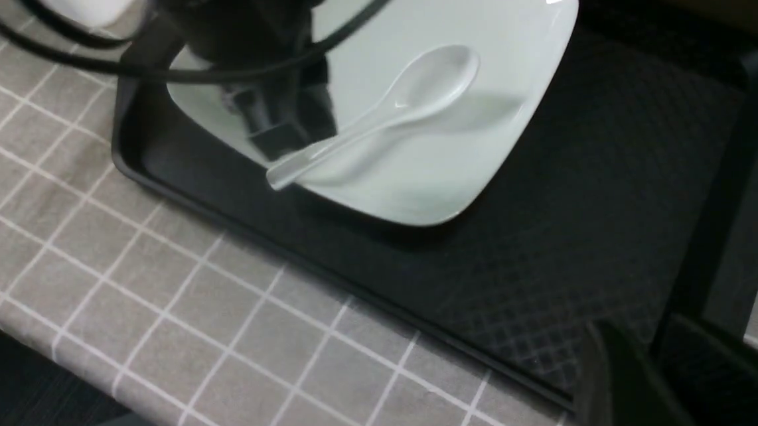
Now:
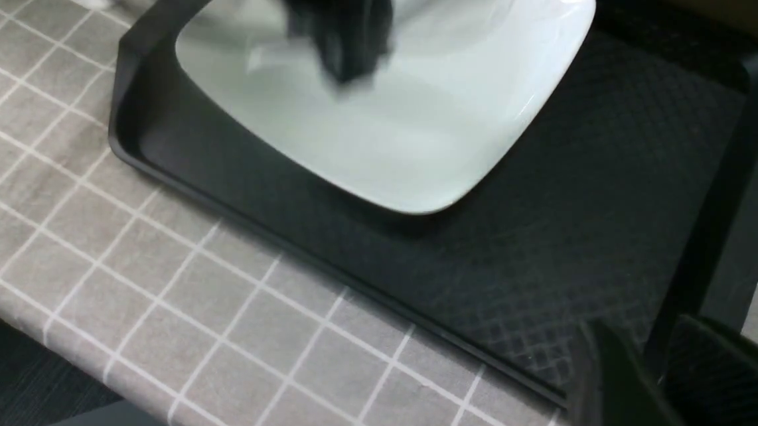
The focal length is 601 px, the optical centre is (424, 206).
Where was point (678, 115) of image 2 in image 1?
[676, 114]
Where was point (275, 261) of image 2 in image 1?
[279, 272]
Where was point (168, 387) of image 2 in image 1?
[177, 399]
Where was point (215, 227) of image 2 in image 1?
[219, 239]
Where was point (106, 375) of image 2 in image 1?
[115, 389]
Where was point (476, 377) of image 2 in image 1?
[483, 382]
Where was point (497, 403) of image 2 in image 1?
[504, 407]
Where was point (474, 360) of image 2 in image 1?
[479, 365]
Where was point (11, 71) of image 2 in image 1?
[14, 90]
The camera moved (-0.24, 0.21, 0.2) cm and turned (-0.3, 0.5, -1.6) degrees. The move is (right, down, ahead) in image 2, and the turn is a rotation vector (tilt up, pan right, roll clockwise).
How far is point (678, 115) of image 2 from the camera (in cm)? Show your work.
Same point in image 1: (676, 114)
Lens distortion: small
Without the rotation = (676, 114) rotated by (0.3, -0.5, 1.6) degrees = (673, 118)
Parallax in x = 673 - 678 = -5 px, too small to triangulate
Depth: about 42.7 cm
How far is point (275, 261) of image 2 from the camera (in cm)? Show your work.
Same point in image 1: (279, 272)
Lens distortion: small
Without the rotation = (279, 272) rotated by (0.3, -0.5, 1.6) degrees = (272, 265)
Parallax in y = 265 - 261 = 4 px, too small to triangulate
Depth: about 38.1 cm
